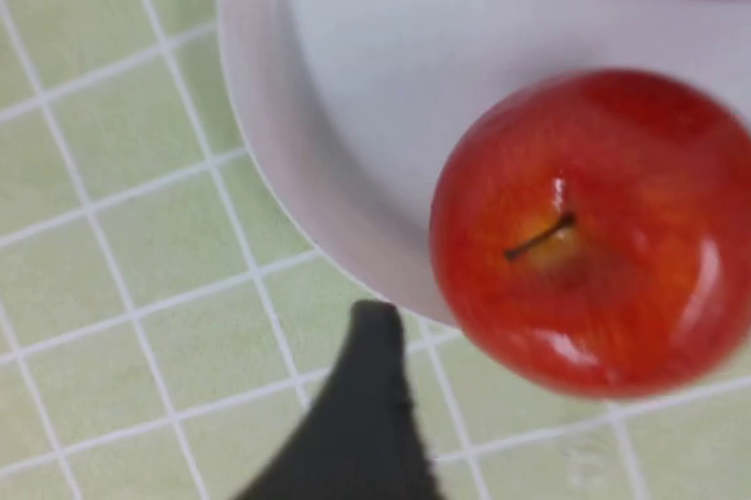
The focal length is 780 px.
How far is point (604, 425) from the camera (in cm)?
25.1
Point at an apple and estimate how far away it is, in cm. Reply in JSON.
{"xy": [590, 216], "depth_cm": 17.1}
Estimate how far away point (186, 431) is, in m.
0.282
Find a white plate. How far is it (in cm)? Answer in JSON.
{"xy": [391, 1], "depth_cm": 23.9}
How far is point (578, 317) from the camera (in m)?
0.176
